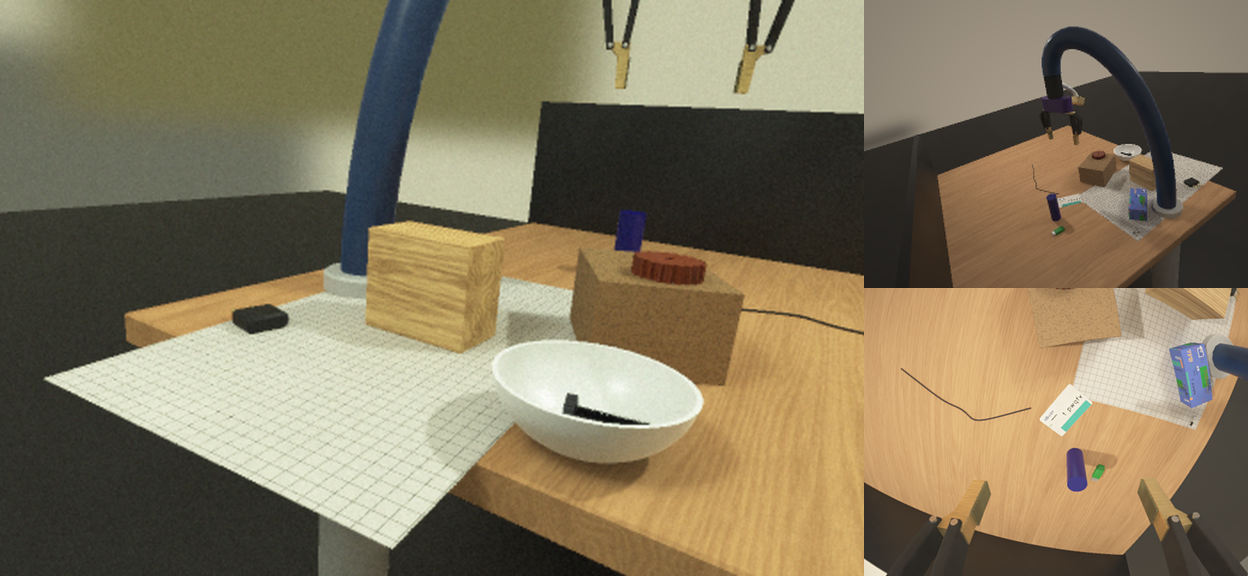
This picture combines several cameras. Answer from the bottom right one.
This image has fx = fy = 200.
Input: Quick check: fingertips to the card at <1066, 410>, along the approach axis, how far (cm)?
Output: About 23.3 cm.
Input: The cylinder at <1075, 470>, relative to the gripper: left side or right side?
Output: Right.
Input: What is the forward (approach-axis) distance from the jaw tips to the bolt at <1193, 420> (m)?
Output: About 0.224 m.
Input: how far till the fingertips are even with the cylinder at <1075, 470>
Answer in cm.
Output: About 16.1 cm.
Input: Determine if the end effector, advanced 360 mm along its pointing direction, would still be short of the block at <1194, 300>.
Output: No.
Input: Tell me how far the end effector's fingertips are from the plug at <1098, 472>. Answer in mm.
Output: About 282 mm.
